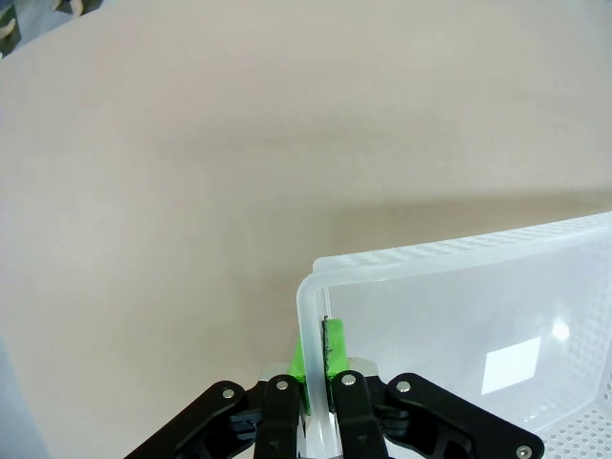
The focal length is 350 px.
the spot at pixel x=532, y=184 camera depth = 21cm.
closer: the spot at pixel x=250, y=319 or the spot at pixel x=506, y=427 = The spot at pixel x=506, y=427.
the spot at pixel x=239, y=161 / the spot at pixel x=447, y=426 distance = 20cm.
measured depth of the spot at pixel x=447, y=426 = 8cm.
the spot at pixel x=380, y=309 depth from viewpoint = 20cm.
